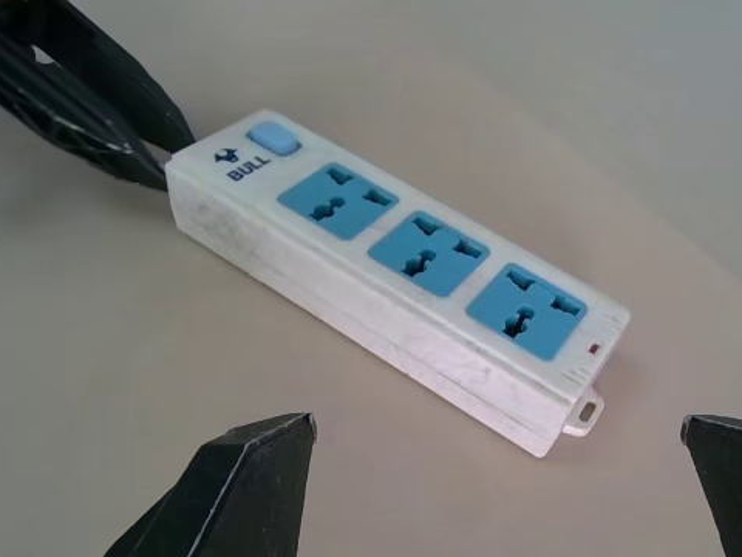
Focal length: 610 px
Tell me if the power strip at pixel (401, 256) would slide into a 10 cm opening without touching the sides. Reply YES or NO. YES
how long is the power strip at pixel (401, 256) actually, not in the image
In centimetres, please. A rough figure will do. Approximately 18 cm
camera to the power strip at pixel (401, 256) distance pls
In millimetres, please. Approximately 230 mm
